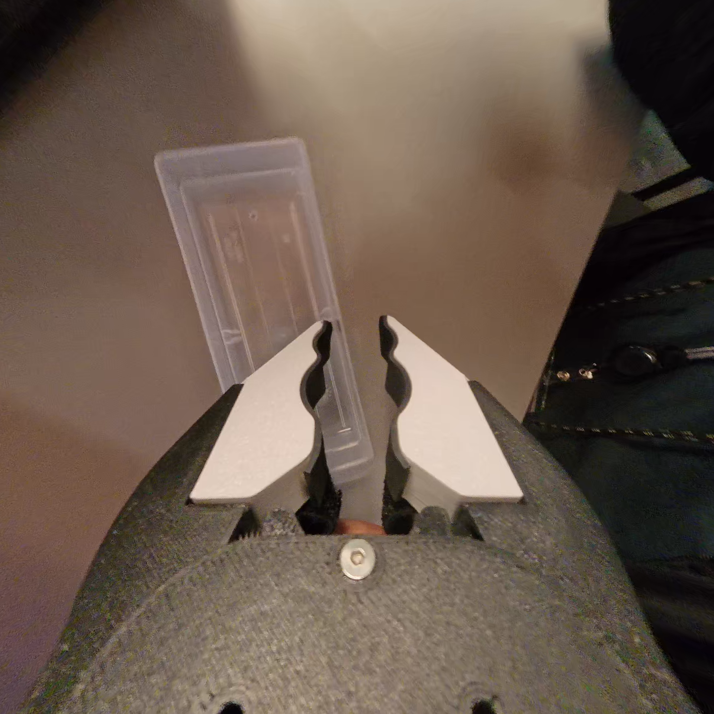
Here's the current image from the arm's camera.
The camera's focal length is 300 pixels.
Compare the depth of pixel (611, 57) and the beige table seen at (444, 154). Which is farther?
pixel (611, 57)
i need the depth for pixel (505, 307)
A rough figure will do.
around 22 cm
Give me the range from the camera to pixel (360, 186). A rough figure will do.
around 19 cm
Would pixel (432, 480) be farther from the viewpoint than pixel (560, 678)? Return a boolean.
true
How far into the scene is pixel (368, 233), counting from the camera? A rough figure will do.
around 19 cm
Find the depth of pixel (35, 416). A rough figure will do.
around 14 cm
